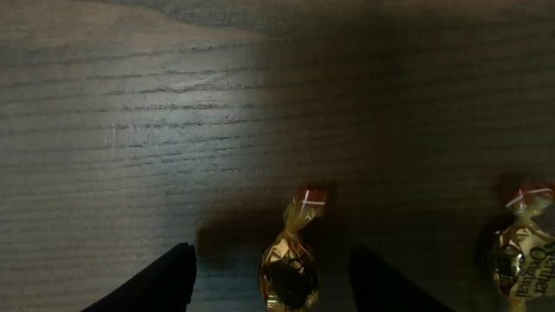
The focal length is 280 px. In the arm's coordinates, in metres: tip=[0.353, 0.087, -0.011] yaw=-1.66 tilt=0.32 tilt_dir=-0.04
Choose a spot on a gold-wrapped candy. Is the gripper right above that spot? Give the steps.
Gold-wrapped candy: pixel (288, 261)
Where the gripper would land: (276, 245)
Offset right in the picture ≈ 0.004 m
Offset up in the picture ≈ -0.001 m
Picture right, in the arm's axes = (cos(yaw), sin(yaw)) = (cos(-1.66), sin(-1.66)) = (-0.089, -0.996)
Picture up, in the arm's axes = (-sin(yaw), cos(yaw)) = (0.996, -0.089)
Move = offset right · picture right + offset up · picture up = 0.004 · (-0.089, -0.996) + (-0.001) · (0.996, -0.089) = (-0.001, -0.004) m
Target = tip + move = (0.353, 0.087) + (-0.001, -0.004) = (0.352, 0.083) m
Distance to move = √((-0.001)² + (-0.004)²) = 0.004 m
Lined up (within 0.02 m)? 0.004 < 0.02, so yes
